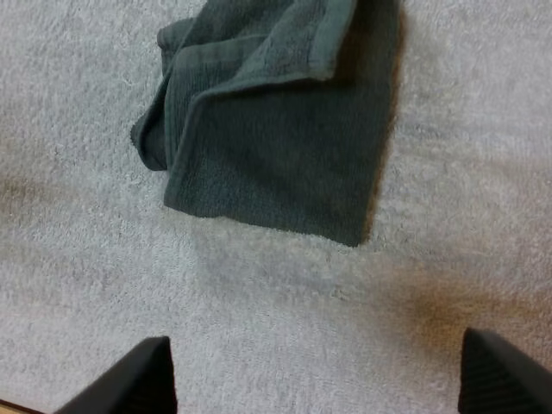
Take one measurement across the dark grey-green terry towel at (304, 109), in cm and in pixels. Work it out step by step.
Physical size ≈ 14.5 cm
Opposite edges: (162, 82), (386, 125)
Size in the image = sqrt((386 - 162)^2 + (125 - 82)^2) = 228 px
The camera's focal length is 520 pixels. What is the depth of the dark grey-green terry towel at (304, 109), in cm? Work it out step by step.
Depth = focal length * physical size / size in the image = 520 * 14.5 / 228 = 33.1 cm
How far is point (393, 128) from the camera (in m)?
0.30
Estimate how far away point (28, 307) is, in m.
0.37
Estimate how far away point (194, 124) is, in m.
0.32
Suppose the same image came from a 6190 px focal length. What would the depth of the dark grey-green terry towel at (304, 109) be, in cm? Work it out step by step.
Depth = focal length * physical size / size in the image = 6190 * 14.5 / 228 = 393.7 cm
